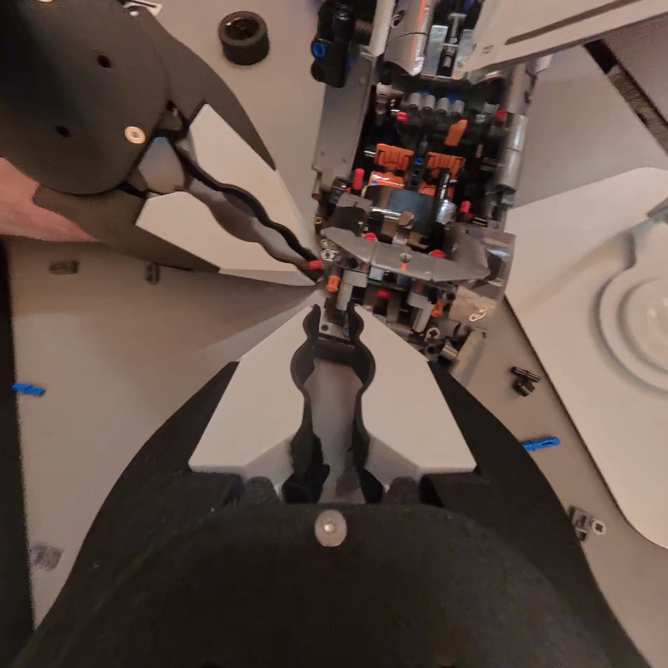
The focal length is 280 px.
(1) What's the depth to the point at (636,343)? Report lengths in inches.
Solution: 6.9 inches, roughly.
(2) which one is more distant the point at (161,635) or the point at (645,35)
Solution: Farther: the point at (645,35)
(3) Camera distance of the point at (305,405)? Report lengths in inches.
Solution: It's roughly 3.1 inches from the lens.
